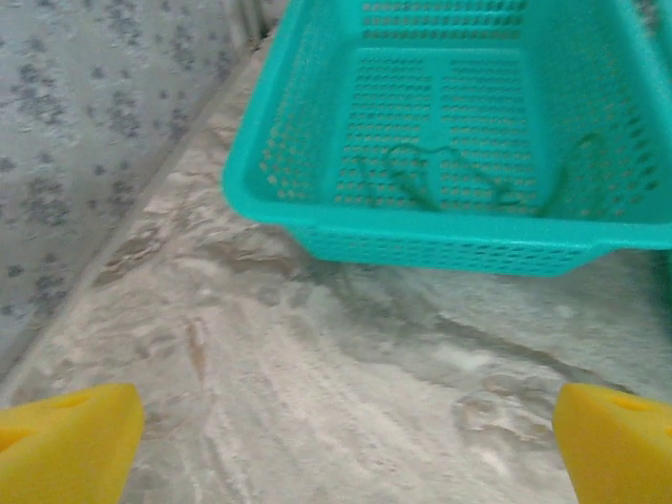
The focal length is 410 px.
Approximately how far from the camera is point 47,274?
365 millimetres

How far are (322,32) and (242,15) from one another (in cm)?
20.8

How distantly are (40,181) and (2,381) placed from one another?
0.523 ft

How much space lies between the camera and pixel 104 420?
8.2 cm

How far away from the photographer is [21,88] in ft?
1.012

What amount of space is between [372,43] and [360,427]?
15.80 inches

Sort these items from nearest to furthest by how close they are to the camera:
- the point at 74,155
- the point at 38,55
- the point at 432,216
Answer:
the point at 432,216 → the point at 38,55 → the point at 74,155

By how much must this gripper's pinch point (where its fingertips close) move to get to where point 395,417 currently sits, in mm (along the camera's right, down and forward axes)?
(33, 70, 169)

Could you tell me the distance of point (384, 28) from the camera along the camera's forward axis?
1.480 ft

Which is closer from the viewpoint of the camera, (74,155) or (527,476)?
(527,476)

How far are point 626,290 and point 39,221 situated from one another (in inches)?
18.43

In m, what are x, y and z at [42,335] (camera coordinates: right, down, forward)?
(-0.233, 0.065, 0.318)

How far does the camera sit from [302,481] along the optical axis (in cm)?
24.7

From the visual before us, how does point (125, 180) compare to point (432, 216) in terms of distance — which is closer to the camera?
point (432, 216)

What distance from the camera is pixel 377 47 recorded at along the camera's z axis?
462mm

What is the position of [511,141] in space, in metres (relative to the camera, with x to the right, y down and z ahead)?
(0.156, -0.102, 0.375)

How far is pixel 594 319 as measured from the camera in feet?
0.933

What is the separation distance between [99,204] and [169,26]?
20.3cm

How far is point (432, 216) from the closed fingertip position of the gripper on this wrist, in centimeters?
13.9

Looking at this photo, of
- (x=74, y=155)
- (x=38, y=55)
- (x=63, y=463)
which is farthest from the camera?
(x=74, y=155)

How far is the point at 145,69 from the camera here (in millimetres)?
417

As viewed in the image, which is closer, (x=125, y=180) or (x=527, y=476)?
(x=527, y=476)

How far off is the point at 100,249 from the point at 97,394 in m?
0.385

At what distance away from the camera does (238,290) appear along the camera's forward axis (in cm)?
32.1

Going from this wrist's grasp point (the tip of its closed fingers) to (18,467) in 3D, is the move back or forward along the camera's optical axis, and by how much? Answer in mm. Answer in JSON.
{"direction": "back", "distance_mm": 31}

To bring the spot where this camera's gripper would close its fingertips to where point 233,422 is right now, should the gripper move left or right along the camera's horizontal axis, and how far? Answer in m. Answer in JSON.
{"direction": "left", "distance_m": 0.072}

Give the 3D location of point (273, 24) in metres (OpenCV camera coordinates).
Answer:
(-0.092, -0.309, 0.555)
